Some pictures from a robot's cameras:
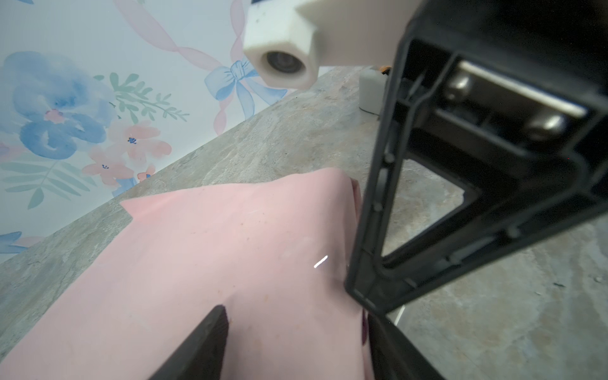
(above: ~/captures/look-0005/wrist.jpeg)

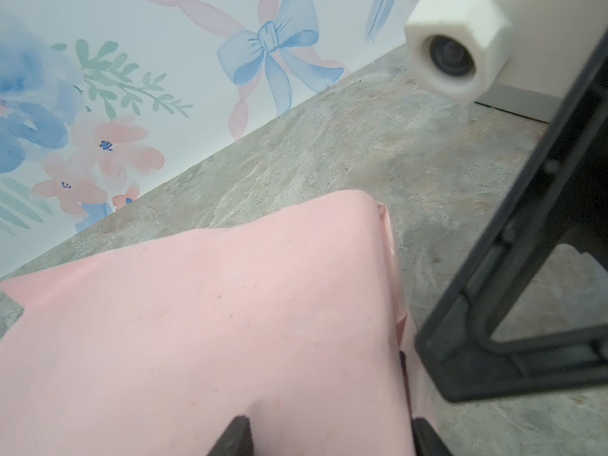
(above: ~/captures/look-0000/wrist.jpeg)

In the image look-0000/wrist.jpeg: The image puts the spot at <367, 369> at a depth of 9.1 cm.
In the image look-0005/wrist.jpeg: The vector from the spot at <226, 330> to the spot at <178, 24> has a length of 46.6 cm.
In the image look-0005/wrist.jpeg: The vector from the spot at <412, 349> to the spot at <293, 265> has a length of 5.5 cm.
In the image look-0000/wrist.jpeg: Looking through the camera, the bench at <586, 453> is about 11.9 cm away.
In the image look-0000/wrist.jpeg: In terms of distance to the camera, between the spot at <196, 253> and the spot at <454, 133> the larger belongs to the spot at <454, 133>.
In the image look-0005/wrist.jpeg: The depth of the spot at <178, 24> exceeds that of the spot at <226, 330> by 27.5 cm.
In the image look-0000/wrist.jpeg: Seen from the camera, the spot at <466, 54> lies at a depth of 11.7 cm.
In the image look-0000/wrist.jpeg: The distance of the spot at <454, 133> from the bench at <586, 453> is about 24.2 cm.
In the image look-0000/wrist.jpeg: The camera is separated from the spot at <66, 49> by 39.1 cm.
